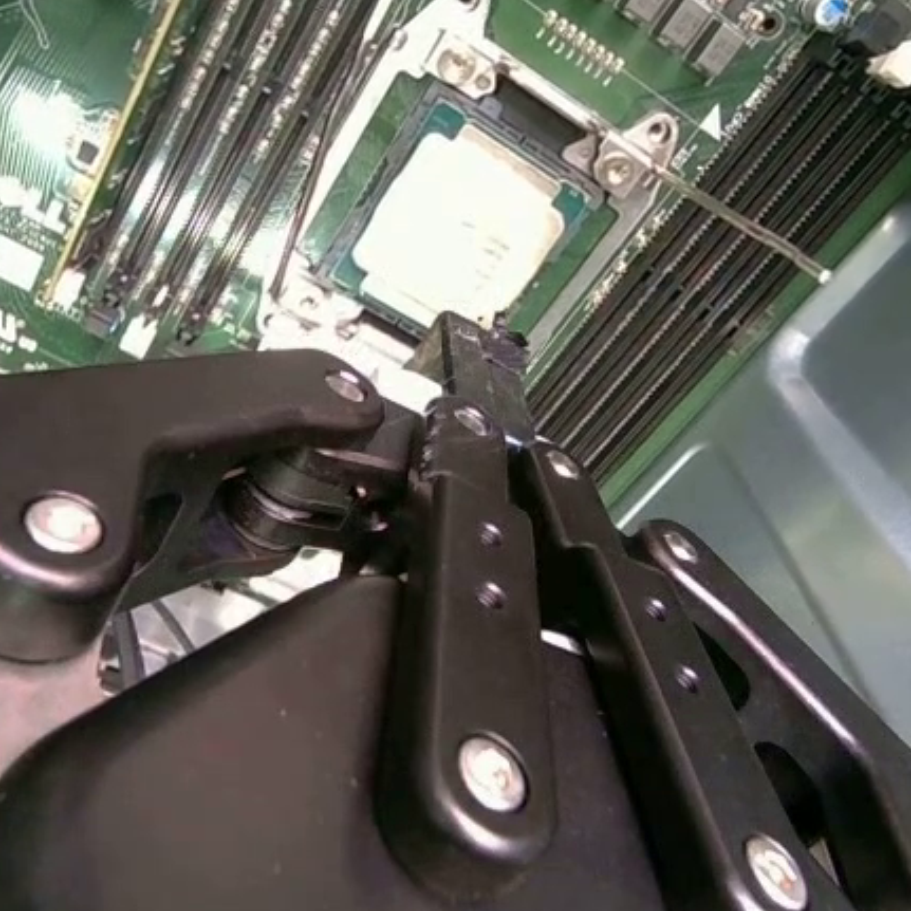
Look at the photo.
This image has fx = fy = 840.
(1) Width across the silver-topped cpu located at [461, 229], please. (Unit: metres)
Solution: 0.042
(2) Depth to the silver-topped cpu located at [461, 229], please. (Unit: metres)
Solution: 0.206
